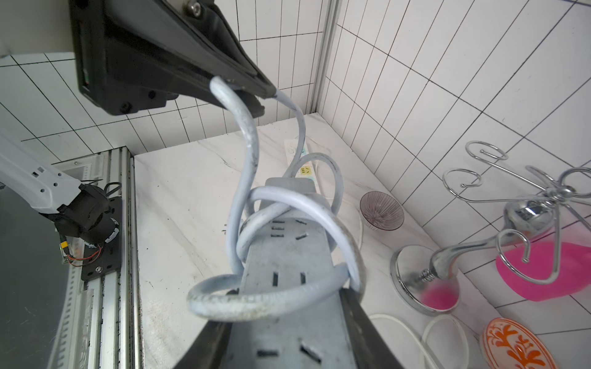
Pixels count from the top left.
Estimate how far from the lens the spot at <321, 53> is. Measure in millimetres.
764 millimetres.
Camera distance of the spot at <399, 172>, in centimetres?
61 centimetres.
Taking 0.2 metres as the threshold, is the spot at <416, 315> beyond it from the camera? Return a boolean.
True
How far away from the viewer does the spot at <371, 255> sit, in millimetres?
526 millimetres.
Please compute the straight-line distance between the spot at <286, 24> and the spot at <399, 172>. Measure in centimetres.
55 centimetres.
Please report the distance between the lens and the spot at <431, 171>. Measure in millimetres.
523 millimetres.
